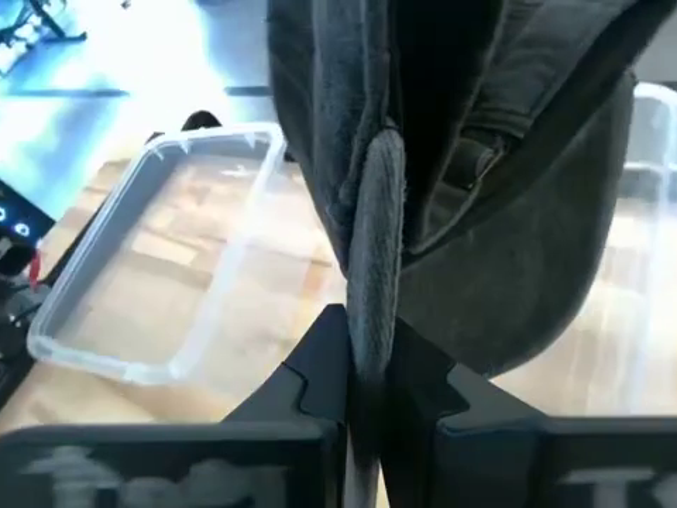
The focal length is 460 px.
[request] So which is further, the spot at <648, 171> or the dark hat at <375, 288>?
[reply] spot at <648, 171>
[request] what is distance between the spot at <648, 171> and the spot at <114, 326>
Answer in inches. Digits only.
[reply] 24
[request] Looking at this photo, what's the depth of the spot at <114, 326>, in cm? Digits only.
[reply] 57
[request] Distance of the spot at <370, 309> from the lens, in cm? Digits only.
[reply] 8
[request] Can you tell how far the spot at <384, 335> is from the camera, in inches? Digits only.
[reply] 3
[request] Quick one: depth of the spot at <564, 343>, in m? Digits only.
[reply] 0.38
